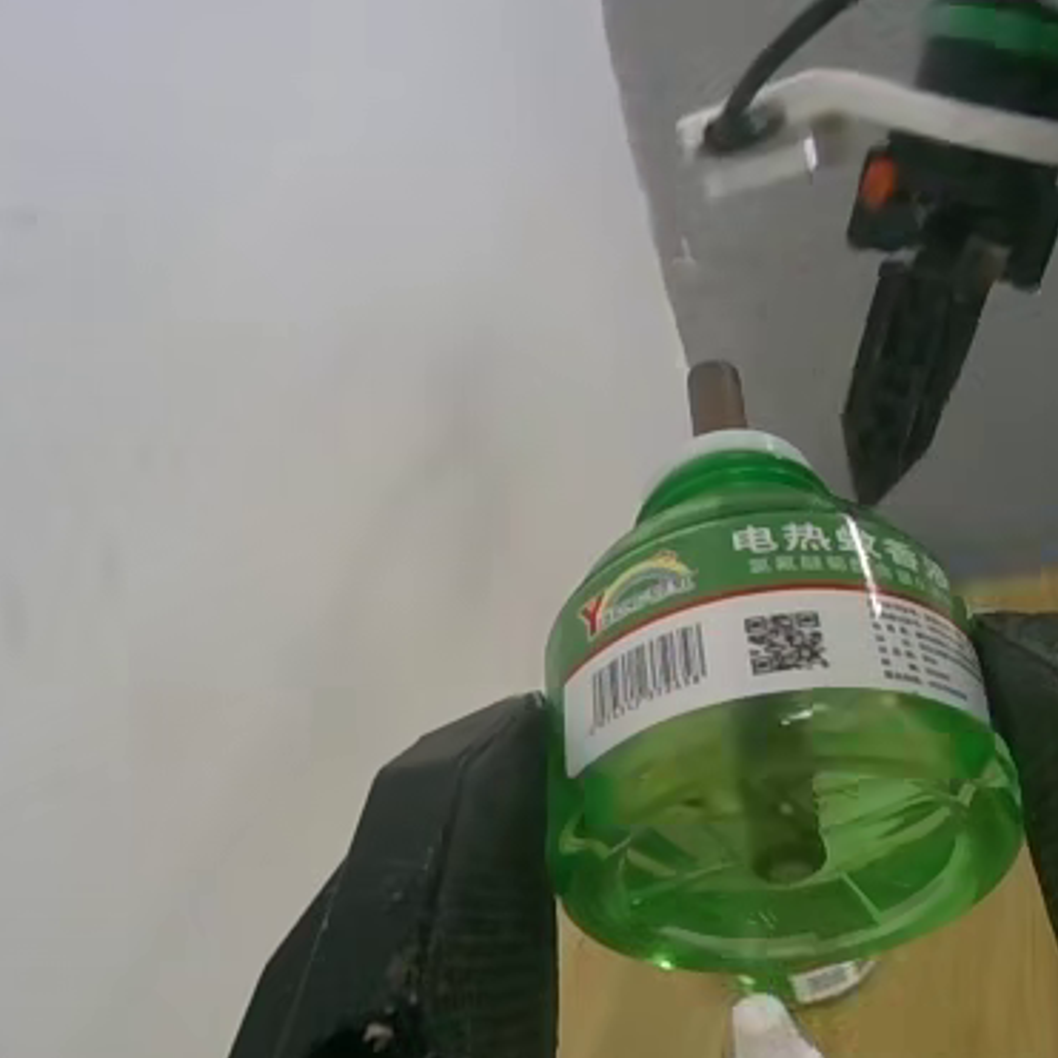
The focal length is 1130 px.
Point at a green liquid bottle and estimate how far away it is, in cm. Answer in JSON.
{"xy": [785, 782], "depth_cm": 9.1}
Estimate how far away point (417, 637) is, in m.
0.42
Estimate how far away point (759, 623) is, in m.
0.09
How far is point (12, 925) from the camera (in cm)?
25.2
